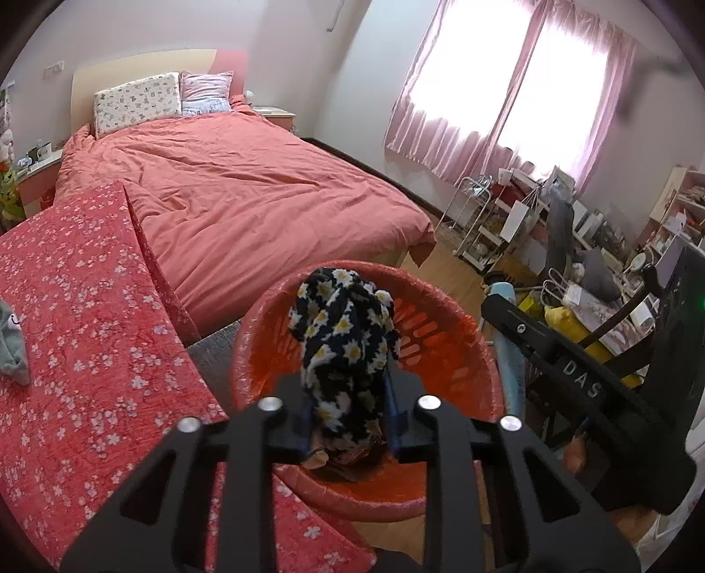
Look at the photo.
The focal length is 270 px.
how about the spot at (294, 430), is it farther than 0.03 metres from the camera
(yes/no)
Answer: yes
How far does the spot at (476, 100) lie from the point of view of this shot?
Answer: about 1.65 metres
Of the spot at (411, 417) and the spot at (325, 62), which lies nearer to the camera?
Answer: the spot at (411, 417)
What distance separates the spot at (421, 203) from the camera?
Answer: about 2.43 metres
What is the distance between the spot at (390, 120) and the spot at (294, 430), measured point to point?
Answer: about 2.69 metres
